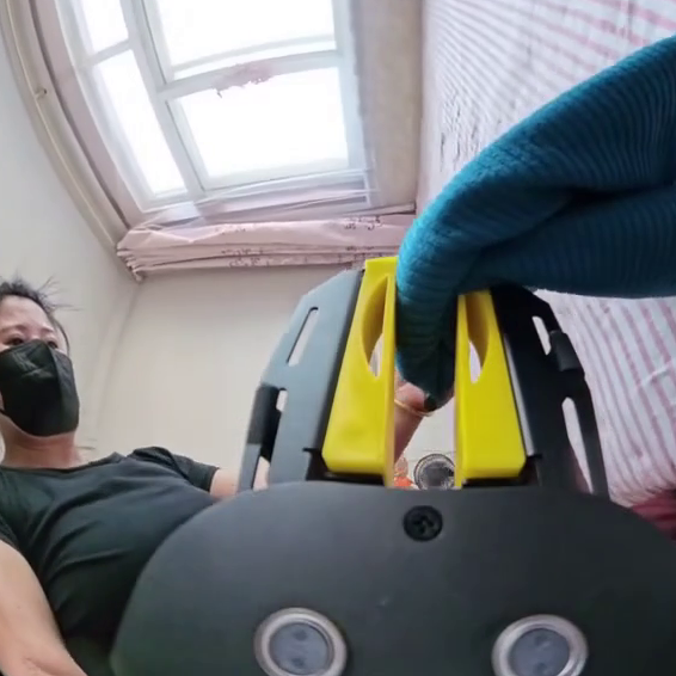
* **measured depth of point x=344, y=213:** 3.10m
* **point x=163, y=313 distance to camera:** 3.70m
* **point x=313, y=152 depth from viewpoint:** 2.90m
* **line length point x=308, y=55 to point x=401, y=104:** 0.88m
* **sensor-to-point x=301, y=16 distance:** 1.80m
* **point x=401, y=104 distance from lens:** 2.11m
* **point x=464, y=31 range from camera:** 0.88m
